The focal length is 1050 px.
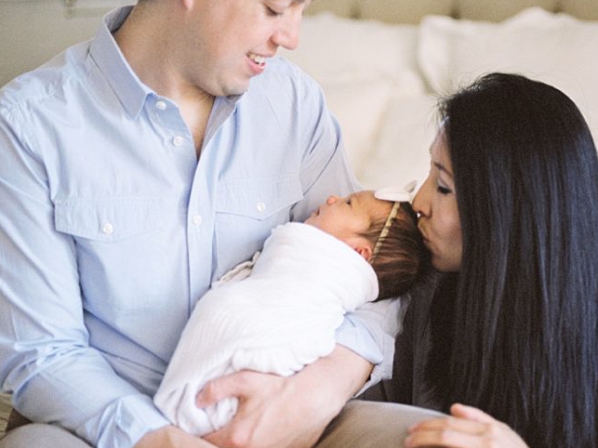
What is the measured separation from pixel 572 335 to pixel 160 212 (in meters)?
0.49

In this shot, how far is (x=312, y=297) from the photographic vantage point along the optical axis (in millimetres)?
1124

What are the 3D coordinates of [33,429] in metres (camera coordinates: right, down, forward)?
(-0.28, 0.22, 1.12)

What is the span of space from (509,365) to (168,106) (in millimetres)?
492

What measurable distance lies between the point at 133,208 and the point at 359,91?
1.28 meters

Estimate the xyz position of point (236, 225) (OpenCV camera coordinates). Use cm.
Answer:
(-8, 0, 128)

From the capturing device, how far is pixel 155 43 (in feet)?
4.17

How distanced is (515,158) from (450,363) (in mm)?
265

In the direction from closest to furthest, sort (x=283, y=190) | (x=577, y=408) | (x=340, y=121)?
(x=577, y=408) < (x=283, y=190) < (x=340, y=121)

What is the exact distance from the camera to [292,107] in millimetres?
1387

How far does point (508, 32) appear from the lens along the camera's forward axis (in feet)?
7.93

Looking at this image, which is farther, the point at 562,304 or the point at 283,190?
the point at 283,190

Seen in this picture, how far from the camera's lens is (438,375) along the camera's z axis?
49.6 inches

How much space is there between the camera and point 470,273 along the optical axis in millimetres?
1130

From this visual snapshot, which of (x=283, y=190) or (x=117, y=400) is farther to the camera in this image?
(x=283, y=190)

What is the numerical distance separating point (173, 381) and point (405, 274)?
0.33m

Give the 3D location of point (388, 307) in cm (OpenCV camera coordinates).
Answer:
(11, 10, 128)

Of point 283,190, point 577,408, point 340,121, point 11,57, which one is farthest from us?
point 11,57

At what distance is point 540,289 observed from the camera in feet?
3.62

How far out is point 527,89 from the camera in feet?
3.69

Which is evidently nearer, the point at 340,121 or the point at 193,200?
the point at 193,200

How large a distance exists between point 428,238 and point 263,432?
0.31 metres

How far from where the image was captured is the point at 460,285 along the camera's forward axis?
3.75 feet
